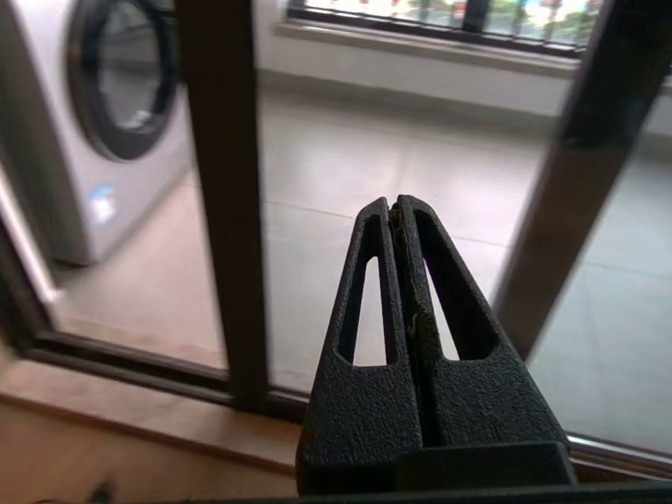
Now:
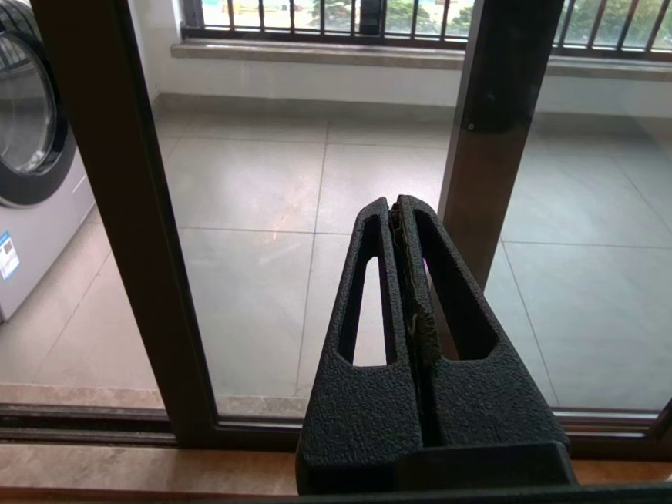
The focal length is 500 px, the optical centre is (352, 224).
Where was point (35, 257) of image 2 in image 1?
[127, 209]
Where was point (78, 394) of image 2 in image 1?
[148, 340]
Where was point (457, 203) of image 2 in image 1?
[541, 216]
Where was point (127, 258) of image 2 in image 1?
[208, 223]
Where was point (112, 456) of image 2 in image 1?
[170, 404]
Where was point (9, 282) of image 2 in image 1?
[102, 229]
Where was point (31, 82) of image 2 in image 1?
[144, 46]
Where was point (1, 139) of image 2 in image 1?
[112, 96]
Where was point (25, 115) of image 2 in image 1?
[135, 76]
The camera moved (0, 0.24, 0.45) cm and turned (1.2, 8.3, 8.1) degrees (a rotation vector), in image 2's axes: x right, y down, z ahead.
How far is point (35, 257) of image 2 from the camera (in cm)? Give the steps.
In image 1: (127, 209)
Lens distortion: small
Corrected for the turn = (127, 209) rotated by (-1.2, -8.3, -8.1) degrees = (34, 259)
Shift in y = 259 - 257 = 2 px, too small to triangulate
Depth by eye ≈ 127.8 cm
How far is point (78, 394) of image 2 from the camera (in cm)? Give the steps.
In image 1: (148, 340)
Lens distortion: small
Corrected for the turn = (148, 340) rotated by (-1.2, -8.3, -8.1) degrees = (78, 395)
Shift in y = 395 - 394 = 1 px, too small to triangulate
Depth by eye ≈ 109.7 cm
